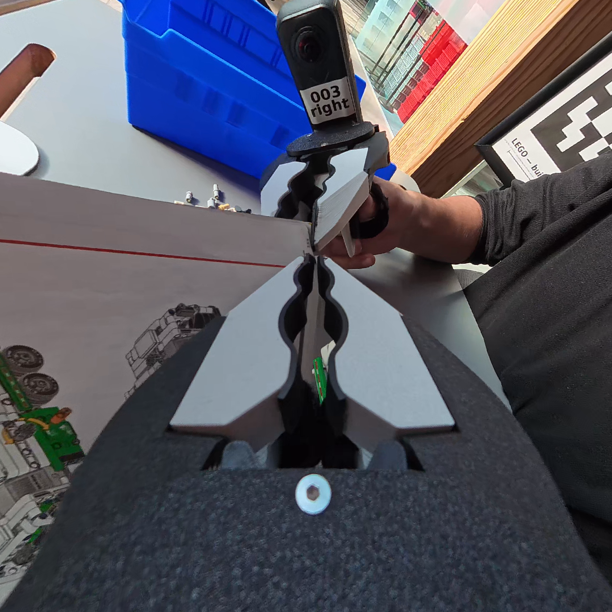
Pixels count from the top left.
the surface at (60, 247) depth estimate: 11.6 cm.
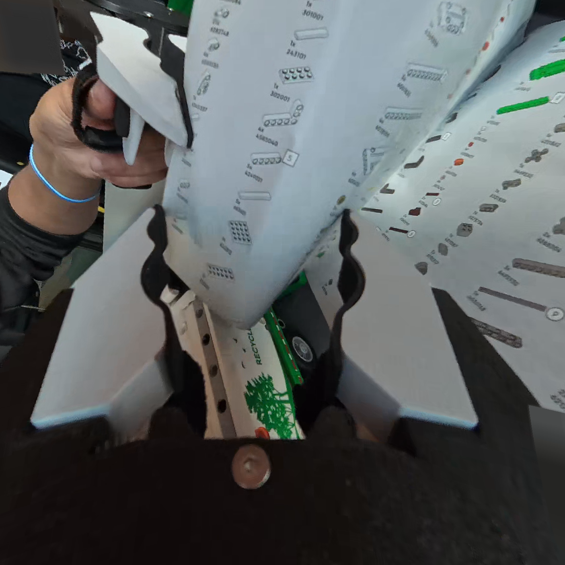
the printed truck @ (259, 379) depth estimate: 16.6 cm.
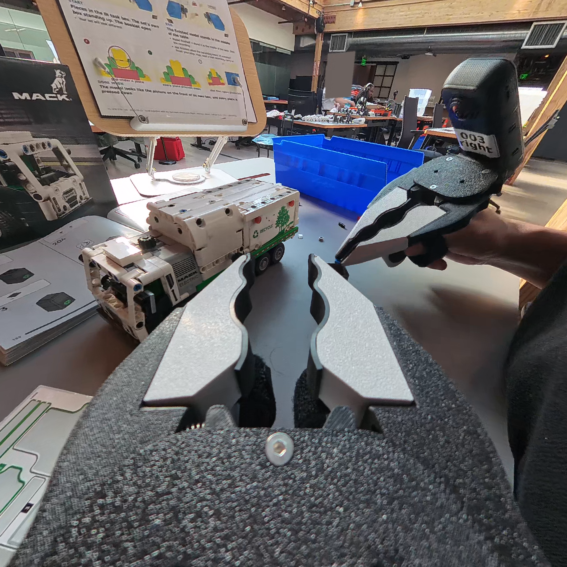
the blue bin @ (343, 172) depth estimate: 46.8 cm.
